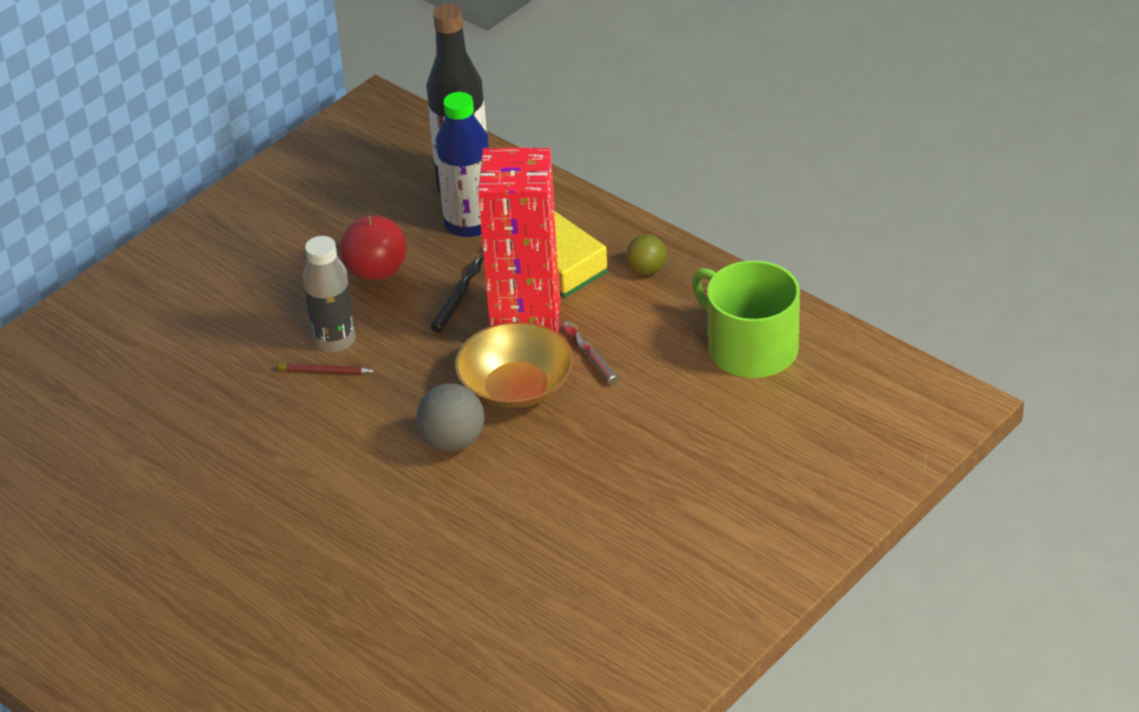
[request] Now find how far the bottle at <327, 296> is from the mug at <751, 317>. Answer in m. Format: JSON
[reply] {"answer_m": 0.44}
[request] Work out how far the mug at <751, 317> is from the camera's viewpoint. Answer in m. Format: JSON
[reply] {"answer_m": 2.58}
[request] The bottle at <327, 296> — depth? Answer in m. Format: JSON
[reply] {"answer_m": 2.52}
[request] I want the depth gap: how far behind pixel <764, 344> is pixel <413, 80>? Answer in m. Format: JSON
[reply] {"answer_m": 1.98}
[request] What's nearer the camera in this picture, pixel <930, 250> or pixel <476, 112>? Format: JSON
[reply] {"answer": "pixel <476, 112>"}
